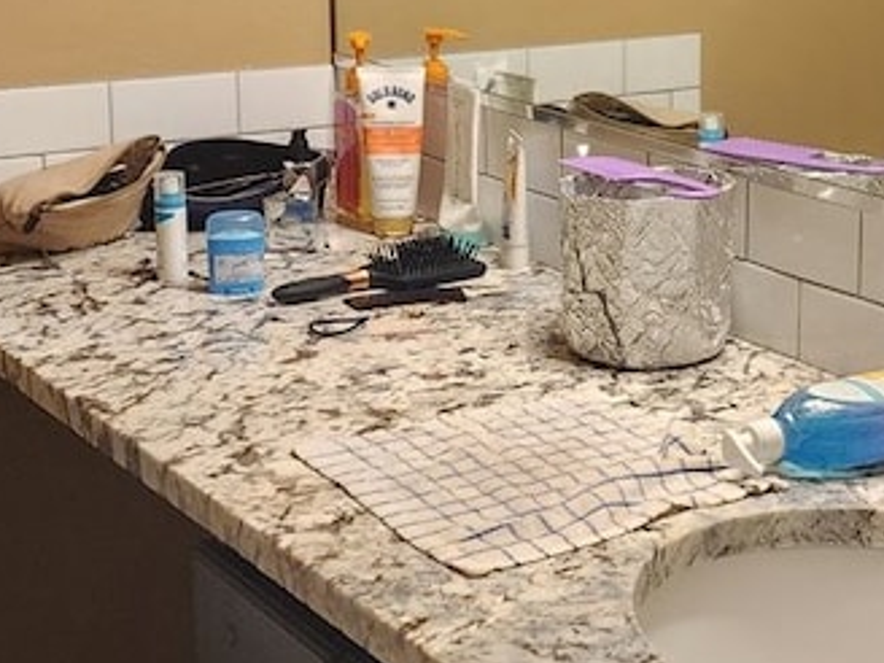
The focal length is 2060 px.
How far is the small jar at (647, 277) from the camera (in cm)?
172.3
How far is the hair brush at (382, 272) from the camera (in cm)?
196.2
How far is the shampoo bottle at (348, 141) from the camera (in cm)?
221.7
